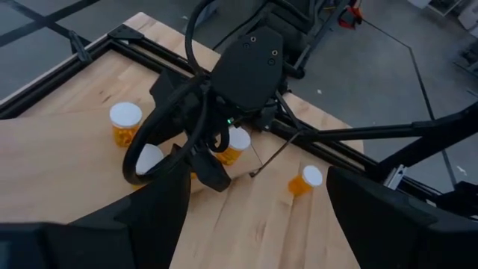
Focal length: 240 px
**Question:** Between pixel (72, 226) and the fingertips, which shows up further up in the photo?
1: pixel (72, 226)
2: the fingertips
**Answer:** 2

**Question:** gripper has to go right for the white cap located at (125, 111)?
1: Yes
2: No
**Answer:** 2

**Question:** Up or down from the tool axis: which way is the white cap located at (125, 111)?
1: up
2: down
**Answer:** 2

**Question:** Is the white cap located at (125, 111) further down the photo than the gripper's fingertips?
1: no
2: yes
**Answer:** 1

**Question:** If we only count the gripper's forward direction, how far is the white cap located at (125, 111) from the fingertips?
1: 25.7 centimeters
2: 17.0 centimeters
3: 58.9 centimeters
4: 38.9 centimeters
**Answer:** 1

